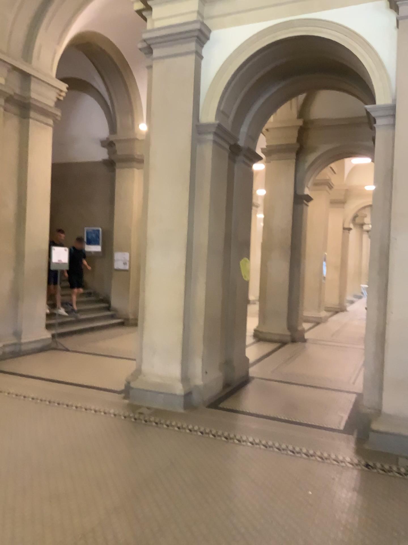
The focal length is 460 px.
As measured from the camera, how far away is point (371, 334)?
14.7ft

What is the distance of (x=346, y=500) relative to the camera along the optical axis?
10.4 feet

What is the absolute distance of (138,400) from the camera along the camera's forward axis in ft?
16.2

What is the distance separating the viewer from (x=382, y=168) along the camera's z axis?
14.5 ft

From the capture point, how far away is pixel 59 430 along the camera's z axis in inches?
164

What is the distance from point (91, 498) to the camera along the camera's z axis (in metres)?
3.06

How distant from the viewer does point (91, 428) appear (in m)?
4.27

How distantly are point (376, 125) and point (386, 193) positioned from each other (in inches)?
26.9

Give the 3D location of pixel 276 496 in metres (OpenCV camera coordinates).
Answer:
(0.51, 1.61, 3.20)

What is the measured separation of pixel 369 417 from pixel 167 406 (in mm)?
2032

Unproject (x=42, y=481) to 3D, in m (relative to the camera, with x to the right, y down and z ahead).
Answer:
(-1.15, 1.53, 3.26)

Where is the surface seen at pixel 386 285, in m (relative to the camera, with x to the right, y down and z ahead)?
(1.76, 0.18, 4.37)

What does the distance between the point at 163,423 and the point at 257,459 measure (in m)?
1.09

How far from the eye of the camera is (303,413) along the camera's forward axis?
16.1 ft

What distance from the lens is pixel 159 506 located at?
300 centimetres
